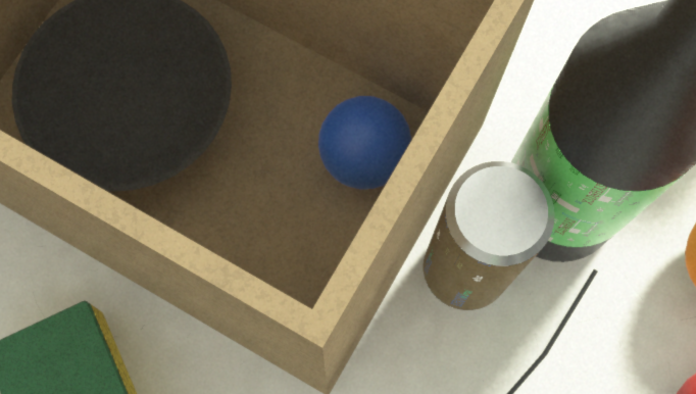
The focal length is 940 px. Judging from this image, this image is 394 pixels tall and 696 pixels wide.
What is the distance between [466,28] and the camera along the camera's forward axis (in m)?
0.488

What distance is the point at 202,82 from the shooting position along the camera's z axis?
60.1 cm

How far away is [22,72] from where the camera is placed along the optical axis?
576mm

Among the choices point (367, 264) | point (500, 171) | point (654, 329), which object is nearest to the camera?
point (367, 264)

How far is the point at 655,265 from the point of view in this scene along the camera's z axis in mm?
586

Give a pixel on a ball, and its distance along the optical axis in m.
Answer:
(363,141), 0.546 m

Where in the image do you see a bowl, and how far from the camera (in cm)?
[122,88], 60.9 cm

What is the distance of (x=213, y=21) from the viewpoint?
24.70 inches

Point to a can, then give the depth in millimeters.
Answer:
(487, 234), 452 millimeters

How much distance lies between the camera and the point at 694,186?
601 mm

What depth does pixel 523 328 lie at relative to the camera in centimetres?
57.4

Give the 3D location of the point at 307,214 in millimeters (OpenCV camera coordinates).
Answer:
(-25, 11, 590)

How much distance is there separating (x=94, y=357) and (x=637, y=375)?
12.62 inches

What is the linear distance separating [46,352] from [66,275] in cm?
6.5

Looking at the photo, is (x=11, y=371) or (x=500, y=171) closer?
(x=500, y=171)

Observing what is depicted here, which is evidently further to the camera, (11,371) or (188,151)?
(188,151)

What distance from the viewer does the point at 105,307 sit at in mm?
574

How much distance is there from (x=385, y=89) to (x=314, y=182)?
78 mm

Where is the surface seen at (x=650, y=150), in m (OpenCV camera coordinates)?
(0.128, -0.020, 0.401)

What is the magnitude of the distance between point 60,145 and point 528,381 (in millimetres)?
322
